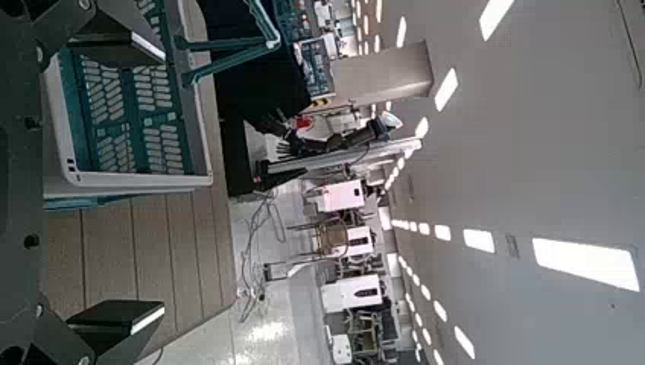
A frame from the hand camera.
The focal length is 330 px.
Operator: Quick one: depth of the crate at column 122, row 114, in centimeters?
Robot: Around 41.5 cm.
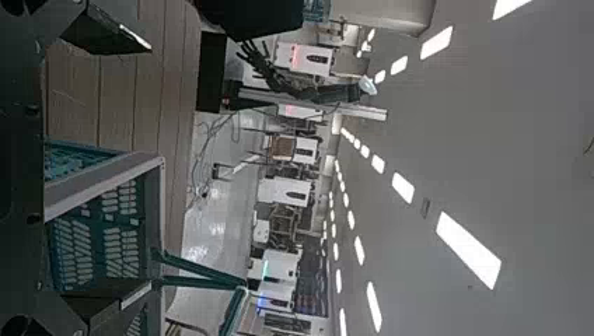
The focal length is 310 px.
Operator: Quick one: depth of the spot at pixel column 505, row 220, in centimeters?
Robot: Around 251.7 cm.
